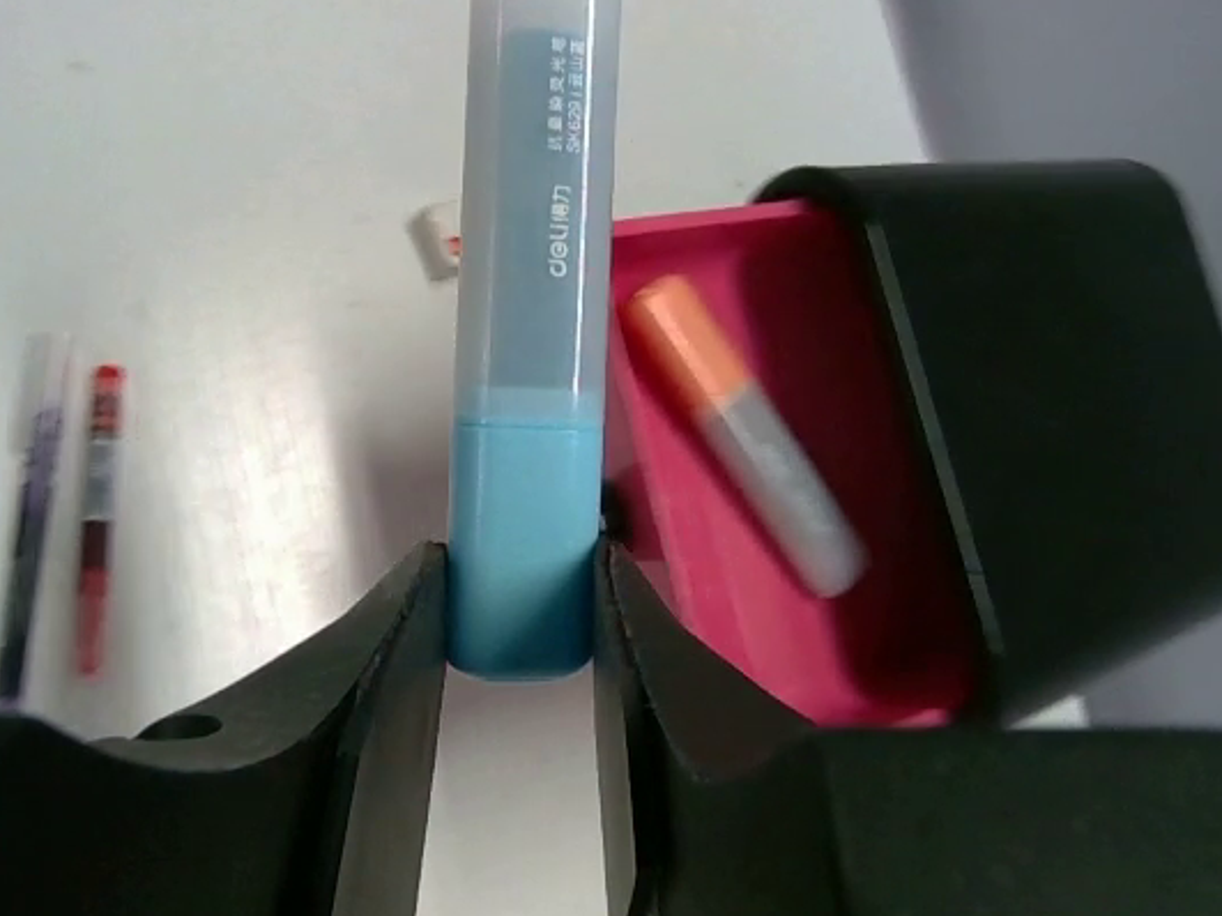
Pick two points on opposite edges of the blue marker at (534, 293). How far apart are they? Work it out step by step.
True size ≈ 2.3 cm
Endpoints: (458, 290), (605, 297)
Size in the image = sqrt((605 - 458)^2 + (297 - 290)^2) = 147 px
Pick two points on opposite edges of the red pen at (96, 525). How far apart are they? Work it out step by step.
True size ≈ 11.2 cm
Endpoints: (86, 675), (108, 368)
Size in the image = sqrt((108 - 86)^2 + (675 - 368)^2) = 308 px
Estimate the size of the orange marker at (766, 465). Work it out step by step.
True size ≈ 11.7 cm
Endpoints: (646, 289), (849, 585)
Size in the image = sqrt((849 - 646)^2 + (585 - 289)^2) = 359 px
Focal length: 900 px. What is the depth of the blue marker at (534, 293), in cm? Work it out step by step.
Depth = focal length * true size / size in the image = 900 * 2.3 / 147 = 14.1 cm
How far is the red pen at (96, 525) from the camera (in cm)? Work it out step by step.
Depth = focal length * true size / size in the image = 900 * 11.2 / 308 = 32.7 cm
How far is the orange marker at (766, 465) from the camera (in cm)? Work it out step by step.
Depth = focal length * true size / size in the image = 900 * 11.7 / 359 = 29.3 cm
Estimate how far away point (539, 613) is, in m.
0.137
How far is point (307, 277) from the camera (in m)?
0.382
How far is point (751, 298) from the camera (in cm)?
31.1
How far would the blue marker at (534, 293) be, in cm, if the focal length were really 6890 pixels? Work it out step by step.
Depth = focal length * true size / size in the image = 6890 * 2.3 / 147 = 107.8 cm
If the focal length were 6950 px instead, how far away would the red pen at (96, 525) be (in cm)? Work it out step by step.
Depth = focal length * true size / size in the image = 6950 * 11.2 / 308 = 252.7 cm
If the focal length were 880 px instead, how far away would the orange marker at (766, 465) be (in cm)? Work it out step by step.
Depth = focal length * true size / size in the image = 880 * 11.7 / 359 = 28.7 cm
